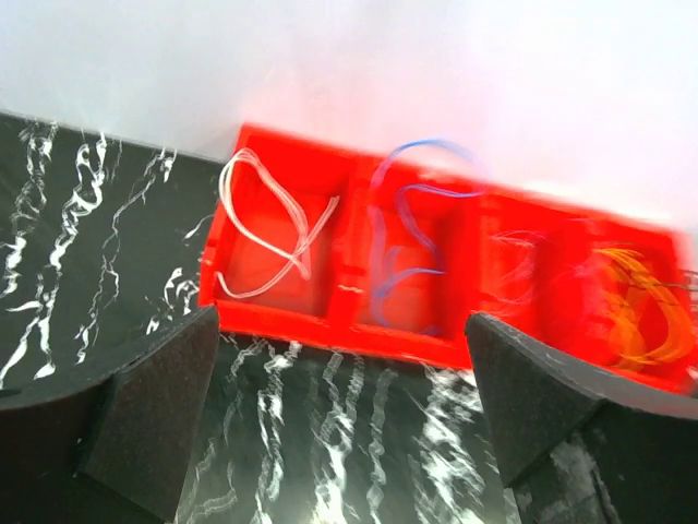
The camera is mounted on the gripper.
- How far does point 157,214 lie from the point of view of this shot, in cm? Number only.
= 41.9
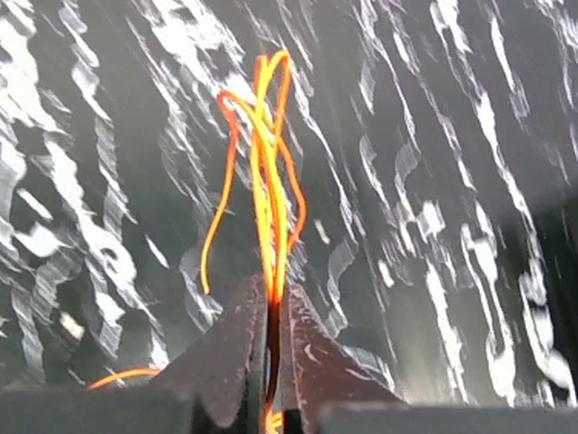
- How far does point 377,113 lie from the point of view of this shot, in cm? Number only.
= 41.4
